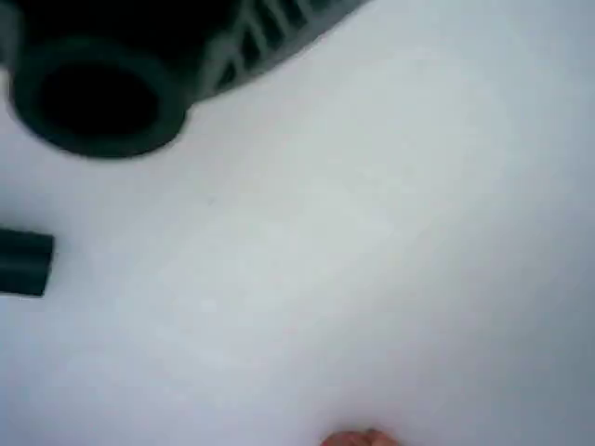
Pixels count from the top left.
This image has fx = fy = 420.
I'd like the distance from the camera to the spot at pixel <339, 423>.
19.6 centimeters
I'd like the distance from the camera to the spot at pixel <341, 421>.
19.7 centimeters
